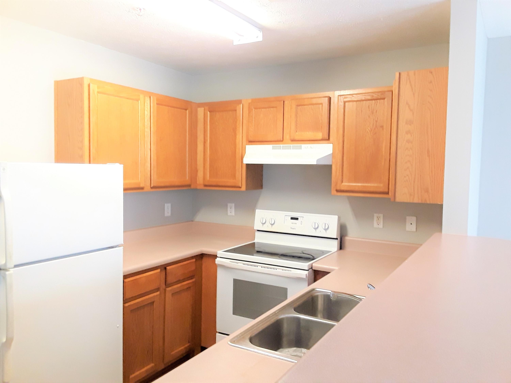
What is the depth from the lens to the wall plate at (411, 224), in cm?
296.9
